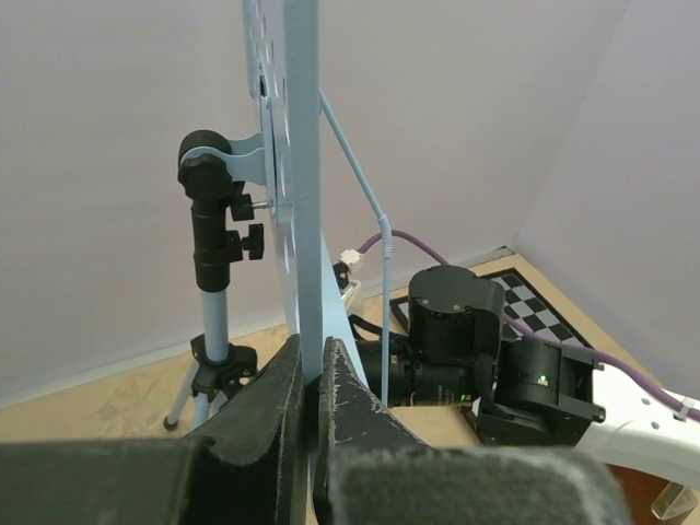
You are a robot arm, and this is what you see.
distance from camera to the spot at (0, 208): 51.8 centimeters
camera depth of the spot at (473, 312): 34.3 centimeters
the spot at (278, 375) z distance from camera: 10.4 centimeters
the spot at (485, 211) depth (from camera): 97.5 centimeters
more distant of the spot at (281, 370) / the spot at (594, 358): the spot at (594, 358)
